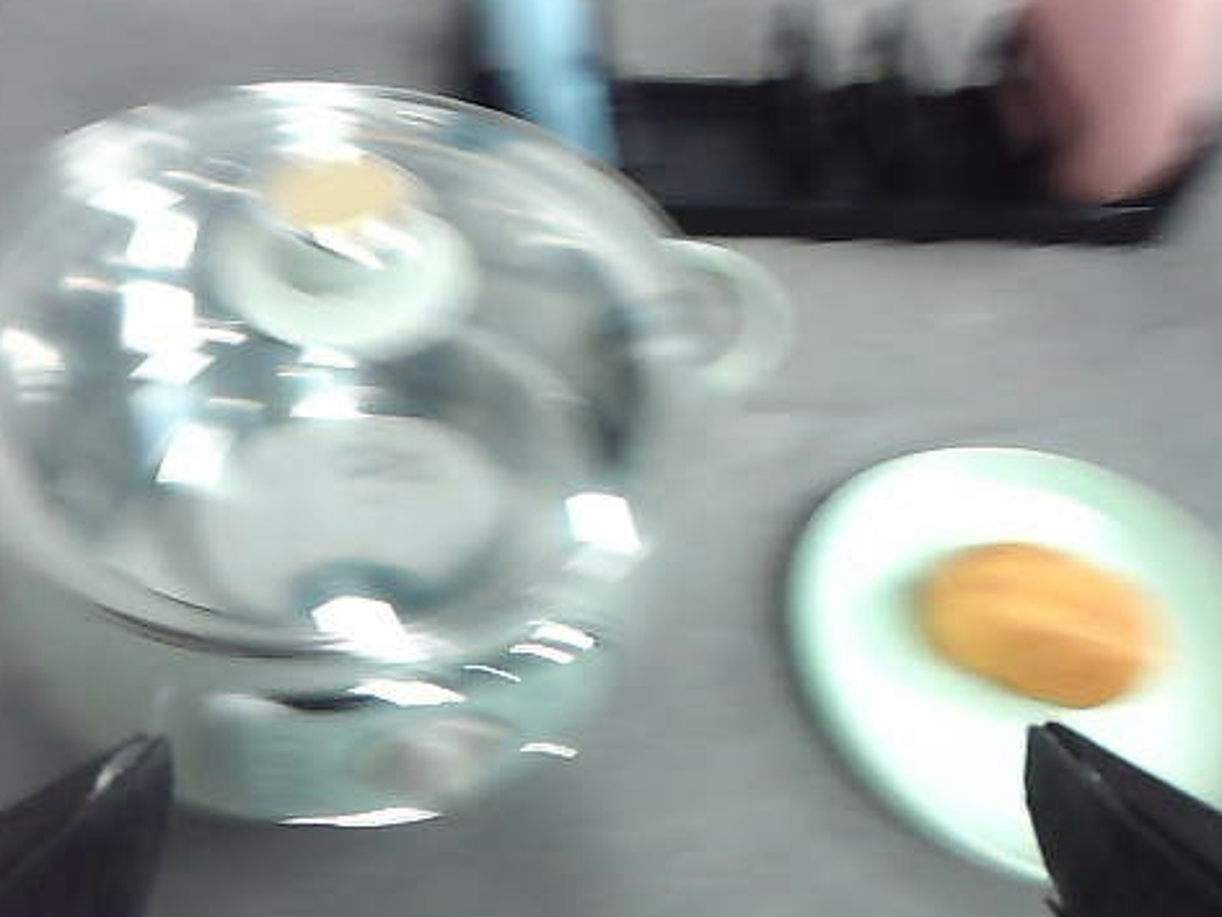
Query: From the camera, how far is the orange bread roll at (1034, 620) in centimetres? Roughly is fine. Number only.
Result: 47
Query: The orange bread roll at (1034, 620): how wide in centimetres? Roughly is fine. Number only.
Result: 6
